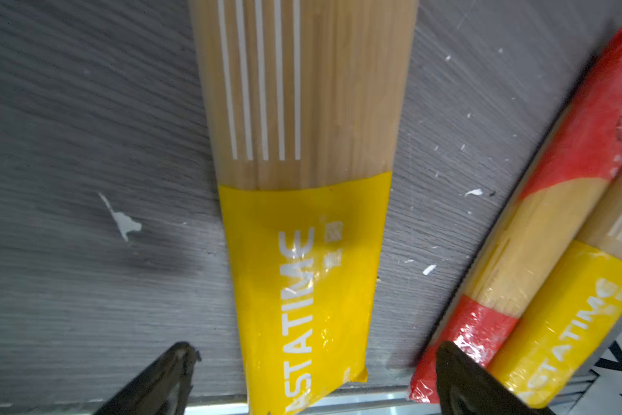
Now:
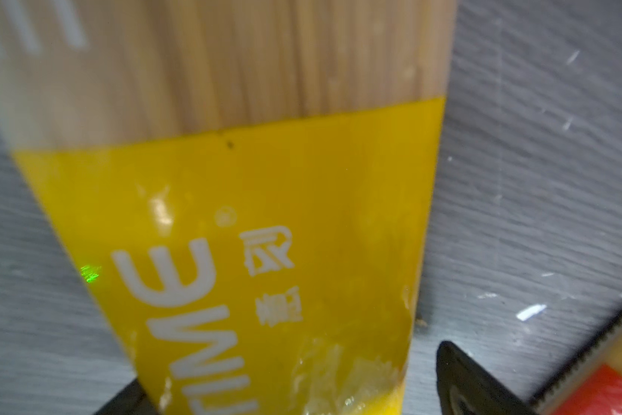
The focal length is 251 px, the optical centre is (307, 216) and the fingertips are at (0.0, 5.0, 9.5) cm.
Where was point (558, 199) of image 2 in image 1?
[436, 208]
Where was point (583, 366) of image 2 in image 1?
[455, 299]
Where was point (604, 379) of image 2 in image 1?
[463, 302]
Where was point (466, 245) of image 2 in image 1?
[399, 233]
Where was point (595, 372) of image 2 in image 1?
[460, 300]
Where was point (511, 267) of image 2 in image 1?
[419, 244]
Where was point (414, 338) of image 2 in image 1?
[375, 290]
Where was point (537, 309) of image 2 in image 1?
[432, 267]
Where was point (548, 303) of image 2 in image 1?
[437, 263]
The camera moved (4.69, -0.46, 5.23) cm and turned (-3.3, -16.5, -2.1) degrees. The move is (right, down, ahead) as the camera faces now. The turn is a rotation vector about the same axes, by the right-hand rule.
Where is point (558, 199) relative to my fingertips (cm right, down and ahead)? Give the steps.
Match in image 1: (436, 208)
Lens distortion: small
With the camera's turn undone = (436, 208) rotated by (3.3, 16.5, 2.1) degrees = (548, 197)
Parallax in x = 548 − 558 = -10 px
Pixels from centre = 548 − 307 = 241 px
Depth = (focal length × move right − pixels from centre × move ahead) / parallax = (251 × 4.69 − 241 × 5.23) / (-10) = (1177.19 − 1260.43) / (-10) = -83.24 / (-10) = 8.3 cm
Right of the camera = (x − centre x) × depth / focal length = (558 − 307) × 8.3 / 251 = 8.3 cm
Down from the camera = (y − centre y) × depth / focal length = (199 − 216) × 8.3 / 251 = -0.6 cm
From the fingertips = (right, down, depth) − fingertips = (8.3, -0.6, 8.3) − (0.0, 5.0, 9.5) = (8.3, -5.6, -1.2) cm
Between the fingers? no
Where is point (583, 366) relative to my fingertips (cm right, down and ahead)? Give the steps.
Match in image 1: (455, 299)
Lens distortion: small
With the camera's turn undone = (455, 299) rotated by (3.3, 16.5, 2.1) degrees = (567, 310)
Parallax in y = 310 − 366 = -56 px
Pixels from centre = 310 − 216 = 94 px
Depth = (focal length × move down − pixels from centre × move ahead) / parallax = (251 × (-0.46) − 94 × 5.23) / (-56) = (-115.46 − 491.62) / (-56) = -607.08 / (-56) = 10.8 cm
Right of the camera ≈ 11.9 cm
Down from the camera ≈ 6.1 cm
From the fingertips = (right, down, depth) − fingertips = (11.9, 6.1, 10.8) − (0.0, 5.0, 9.5) = (11.9, 1.1, 1.3) cm
Between the fingers? no
